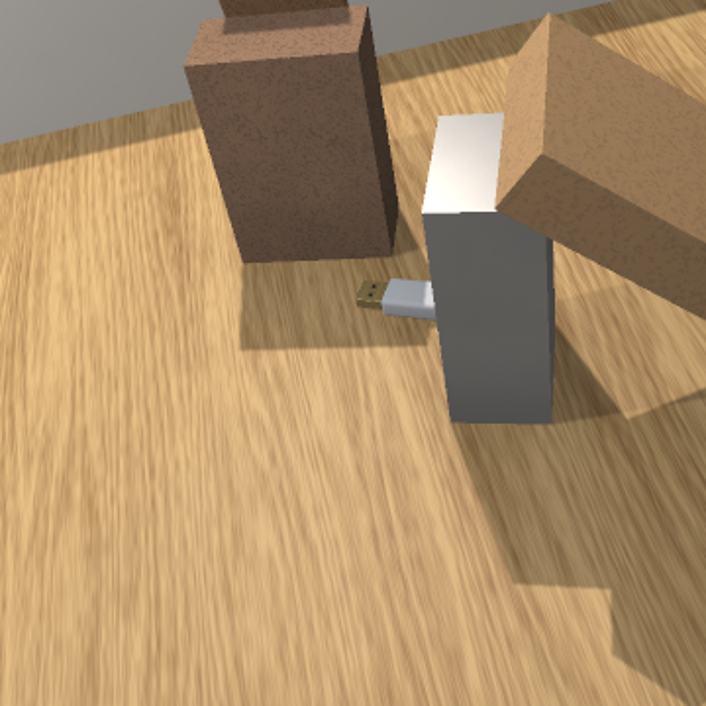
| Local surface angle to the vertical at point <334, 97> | 0 degrees |
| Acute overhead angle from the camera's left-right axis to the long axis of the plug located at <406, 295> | 18 degrees |
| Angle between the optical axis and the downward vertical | 45 degrees |
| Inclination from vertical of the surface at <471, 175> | 90 degrees |
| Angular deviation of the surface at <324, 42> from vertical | 90 degrees |
